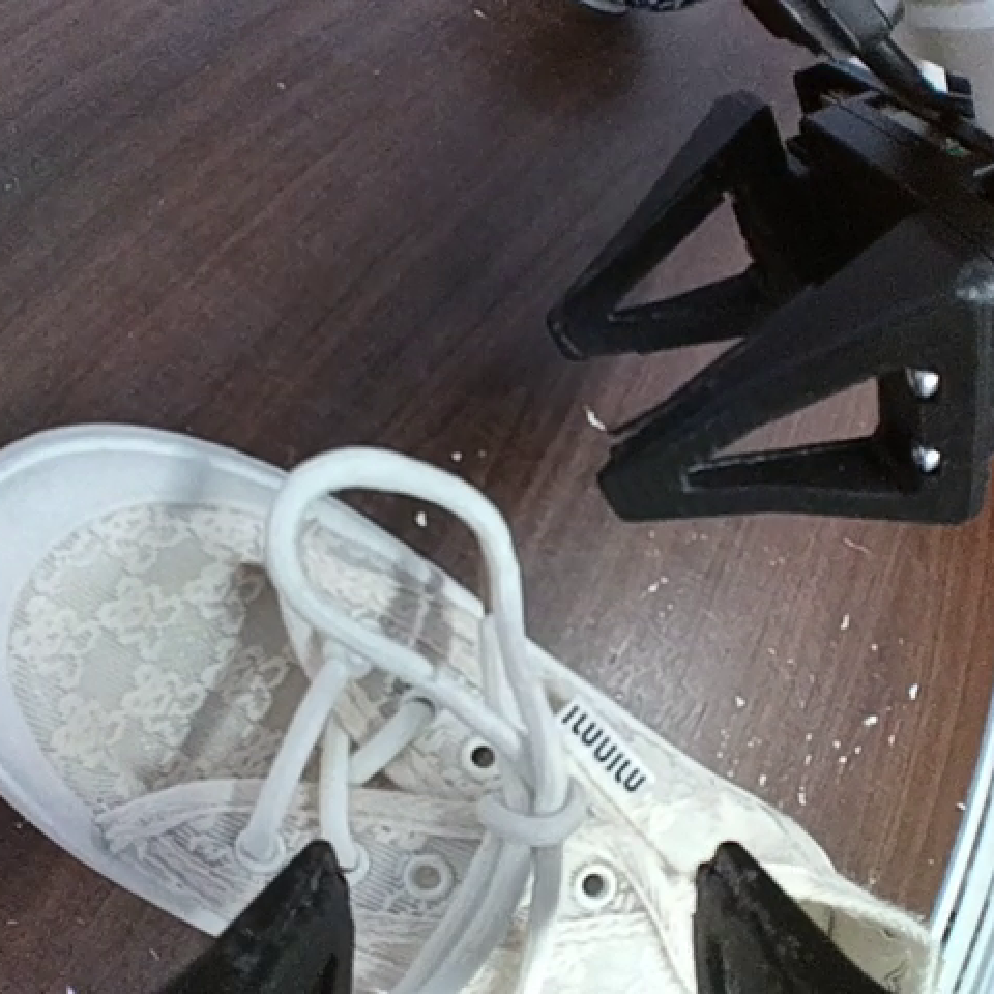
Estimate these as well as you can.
How far forward must the end effector still travel before its fingertips draw level with the shoe near 152,616?

32 mm forward.

sideways move needed to align with the shoe near 152,616?

Close to 67 mm left.

